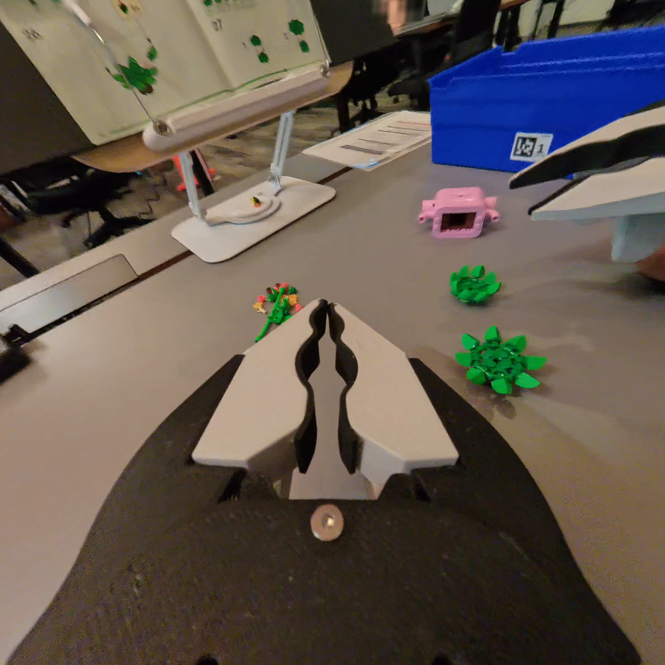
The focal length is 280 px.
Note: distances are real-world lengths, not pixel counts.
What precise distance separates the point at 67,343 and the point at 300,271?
25.8 cm

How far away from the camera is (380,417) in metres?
0.075

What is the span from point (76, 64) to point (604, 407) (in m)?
0.437

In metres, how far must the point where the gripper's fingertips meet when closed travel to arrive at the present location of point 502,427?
0.126

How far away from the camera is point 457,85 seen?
35.0 centimetres

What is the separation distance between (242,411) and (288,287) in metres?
0.231

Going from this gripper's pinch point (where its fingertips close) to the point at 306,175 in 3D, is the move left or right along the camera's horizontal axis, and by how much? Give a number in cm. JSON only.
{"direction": "left", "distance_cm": 4.6}

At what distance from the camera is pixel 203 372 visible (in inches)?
9.33

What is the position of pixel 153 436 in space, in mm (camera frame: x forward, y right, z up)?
(69, -45, -26)

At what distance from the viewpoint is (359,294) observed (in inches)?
10.62

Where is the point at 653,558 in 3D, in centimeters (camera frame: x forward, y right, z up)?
(12.3, 14.1, -9.9)

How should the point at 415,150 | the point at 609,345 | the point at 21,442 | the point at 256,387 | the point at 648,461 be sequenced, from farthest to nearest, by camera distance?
the point at 415,150, the point at 21,442, the point at 609,345, the point at 648,461, the point at 256,387

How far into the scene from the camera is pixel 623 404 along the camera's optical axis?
166 mm

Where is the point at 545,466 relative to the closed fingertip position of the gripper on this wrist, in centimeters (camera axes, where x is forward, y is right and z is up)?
(-0.1, 11.6, -8.7)

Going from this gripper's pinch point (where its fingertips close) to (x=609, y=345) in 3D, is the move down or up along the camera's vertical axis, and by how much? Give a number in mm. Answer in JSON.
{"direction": "down", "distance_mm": 23}

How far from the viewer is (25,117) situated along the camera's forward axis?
0.661 feet

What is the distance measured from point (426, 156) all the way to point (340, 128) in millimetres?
2229

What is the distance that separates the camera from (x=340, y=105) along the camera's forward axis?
7.002ft

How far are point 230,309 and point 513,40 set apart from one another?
15.065 ft

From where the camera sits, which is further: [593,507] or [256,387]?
[593,507]

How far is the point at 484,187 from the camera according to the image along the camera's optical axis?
365mm

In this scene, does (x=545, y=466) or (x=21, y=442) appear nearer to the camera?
(x=545, y=466)

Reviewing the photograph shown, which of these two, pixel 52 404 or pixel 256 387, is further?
pixel 52 404

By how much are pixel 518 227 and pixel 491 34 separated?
242.6cm

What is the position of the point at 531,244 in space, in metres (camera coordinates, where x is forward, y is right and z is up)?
(0.275, 0.196, 0.087)

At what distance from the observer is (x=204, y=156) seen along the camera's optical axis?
336.1 cm

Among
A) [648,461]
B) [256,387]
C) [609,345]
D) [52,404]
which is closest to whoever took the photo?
[256,387]
